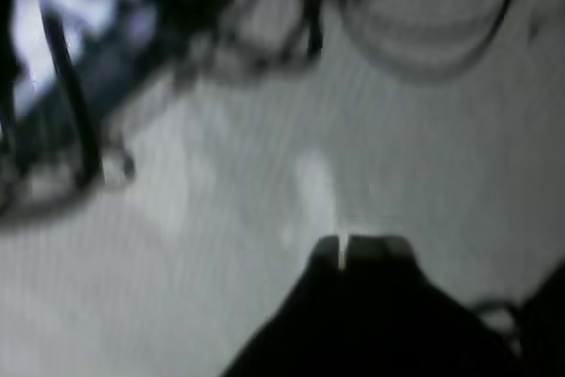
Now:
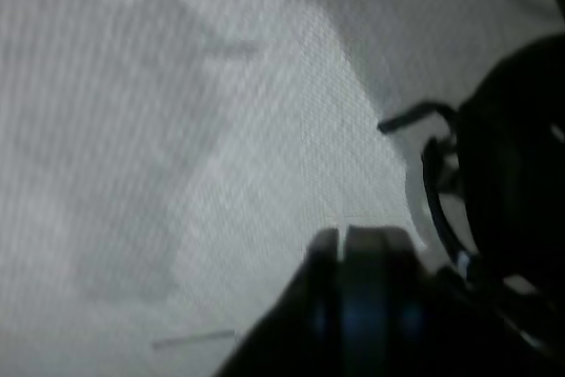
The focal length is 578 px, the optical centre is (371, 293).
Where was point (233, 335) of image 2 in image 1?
out of view
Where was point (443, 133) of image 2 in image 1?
[508, 323]
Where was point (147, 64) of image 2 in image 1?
[214, 290]
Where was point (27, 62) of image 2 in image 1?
[113, 293]
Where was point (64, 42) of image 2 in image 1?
[143, 277]
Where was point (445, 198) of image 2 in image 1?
out of view
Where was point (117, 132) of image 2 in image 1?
[190, 341]
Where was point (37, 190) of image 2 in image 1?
out of view
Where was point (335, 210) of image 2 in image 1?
out of view
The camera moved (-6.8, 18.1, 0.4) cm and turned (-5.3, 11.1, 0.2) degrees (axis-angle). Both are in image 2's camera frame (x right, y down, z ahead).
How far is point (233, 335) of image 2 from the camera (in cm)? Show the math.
Same point in image 1: out of view, so can't triangulate
Depth ≈ 91.9 cm
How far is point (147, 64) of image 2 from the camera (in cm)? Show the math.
Same point in image 1: (214, 290)
Lens distortion: small
Without the rotation = (214, 290) rotated by (5.3, -11.1, -0.2) degrees = (84, 235)
Shift in y = 235 - 64 = 171 px
Pixels from centre = 235 - 293 = -58 px
Depth = (focal length * move down - pixels from centre * move ahead) / shift = (578 * 18.1 - (-58) * 0.4) / 171 = (10461.8 - (-23.2)) / 171 = 10485 / 171 = 61.3 cm
